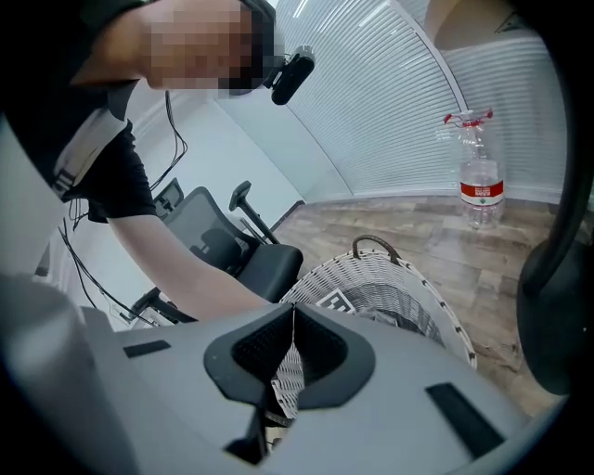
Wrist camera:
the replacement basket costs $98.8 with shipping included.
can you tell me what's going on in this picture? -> a person in a dark short-sleeved top leans over and reaches down by a woven basket in an office, with a gripper in the foreground and a chair behind.
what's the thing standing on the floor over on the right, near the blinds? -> a clear plastic bottle with a red label
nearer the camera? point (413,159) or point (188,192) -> point (413,159)
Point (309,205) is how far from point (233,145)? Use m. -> about 1.64 m
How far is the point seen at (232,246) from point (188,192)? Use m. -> about 1.93 m
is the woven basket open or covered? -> open
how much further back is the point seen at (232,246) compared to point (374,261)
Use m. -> about 0.46 m
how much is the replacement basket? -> $98.8
